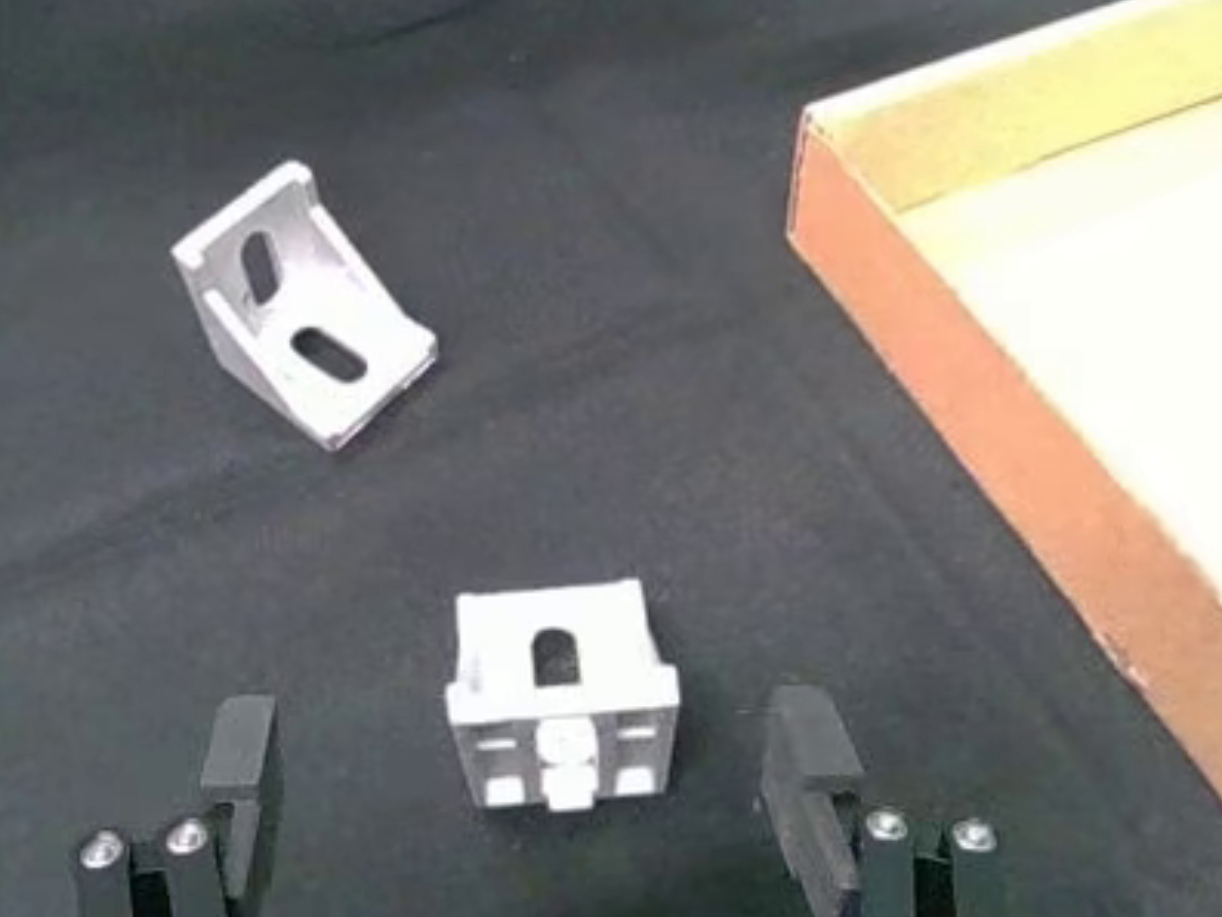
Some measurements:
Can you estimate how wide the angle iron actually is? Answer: Roughly 3.5 centimeters.
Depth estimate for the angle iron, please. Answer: Approximately 18.3 centimeters.
